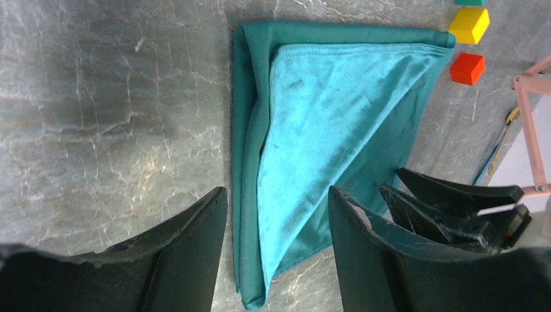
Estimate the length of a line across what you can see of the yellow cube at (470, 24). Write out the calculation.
Real size ≈ 3.4 cm
Opposite edges: (455, 16), (484, 32)
Size in pixels = sqrt((484 - 455)^2 + (32 - 16)^2) = 33 px
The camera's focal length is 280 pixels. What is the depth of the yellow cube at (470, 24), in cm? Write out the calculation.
Distance = focal length * real size / size in pixels = 280 * 3.4 / 33 = 28.8 cm
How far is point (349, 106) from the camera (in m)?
0.247
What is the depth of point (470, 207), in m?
0.298
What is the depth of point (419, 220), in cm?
30.1
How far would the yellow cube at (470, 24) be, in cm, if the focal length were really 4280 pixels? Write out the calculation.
Distance = focal length * real size / size in pixels = 4280 * 3.4 / 33 = 441.0 cm
